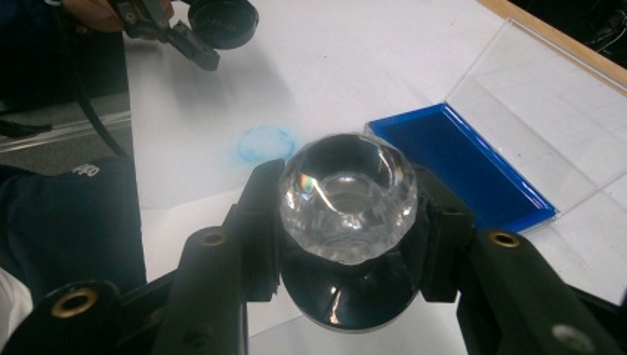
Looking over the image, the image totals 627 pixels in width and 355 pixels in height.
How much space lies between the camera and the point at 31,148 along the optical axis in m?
1.093

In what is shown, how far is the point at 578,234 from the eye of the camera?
9.38 inches

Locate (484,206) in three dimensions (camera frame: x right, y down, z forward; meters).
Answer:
(0.124, 0.021, 0.232)

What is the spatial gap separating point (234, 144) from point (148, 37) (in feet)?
0.350

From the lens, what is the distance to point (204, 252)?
6.6 centimetres

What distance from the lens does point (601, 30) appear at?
146.0cm

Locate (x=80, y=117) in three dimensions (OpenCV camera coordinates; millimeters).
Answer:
(-871, -224, 1195)

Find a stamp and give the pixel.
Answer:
(348, 200)

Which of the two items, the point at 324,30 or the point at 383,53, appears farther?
the point at 324,30

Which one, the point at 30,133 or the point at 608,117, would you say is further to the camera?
the point at 30,133

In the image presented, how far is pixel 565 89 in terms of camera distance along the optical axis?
0.354 metres

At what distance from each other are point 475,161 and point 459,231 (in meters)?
0.210

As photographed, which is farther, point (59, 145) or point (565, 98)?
point (59, 145)

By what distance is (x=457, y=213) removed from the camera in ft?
0.242

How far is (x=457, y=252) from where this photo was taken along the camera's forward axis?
0.247ft

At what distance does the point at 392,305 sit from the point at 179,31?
25.1 centimetres

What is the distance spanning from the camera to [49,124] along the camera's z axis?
3.806ft

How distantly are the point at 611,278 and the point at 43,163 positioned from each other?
54.65 inches
